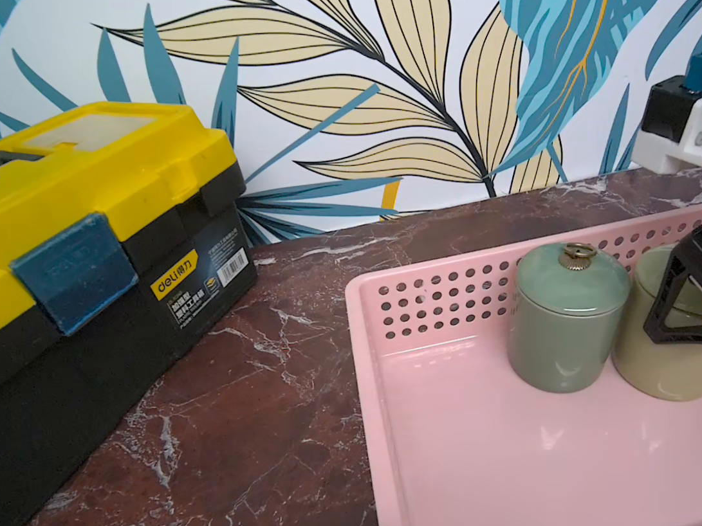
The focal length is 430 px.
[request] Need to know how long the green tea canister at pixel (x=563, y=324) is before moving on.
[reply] Around 110 millimeters long.
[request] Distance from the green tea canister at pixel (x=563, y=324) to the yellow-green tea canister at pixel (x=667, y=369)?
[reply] Roughly 89 millimeters in a straight line.
